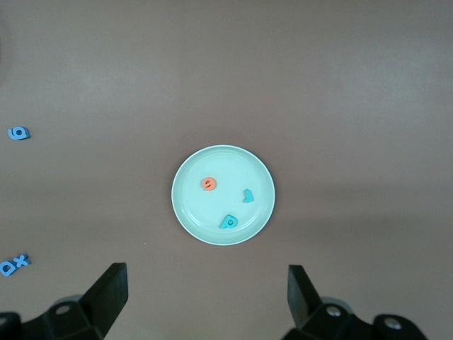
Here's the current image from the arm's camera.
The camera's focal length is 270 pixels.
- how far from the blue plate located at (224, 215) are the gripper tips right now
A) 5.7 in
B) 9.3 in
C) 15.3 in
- C)
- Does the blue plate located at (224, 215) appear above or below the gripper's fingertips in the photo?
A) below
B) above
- B)
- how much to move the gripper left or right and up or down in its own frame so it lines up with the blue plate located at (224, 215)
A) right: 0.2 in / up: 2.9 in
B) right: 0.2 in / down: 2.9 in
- B)
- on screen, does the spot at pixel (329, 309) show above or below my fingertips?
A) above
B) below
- B)
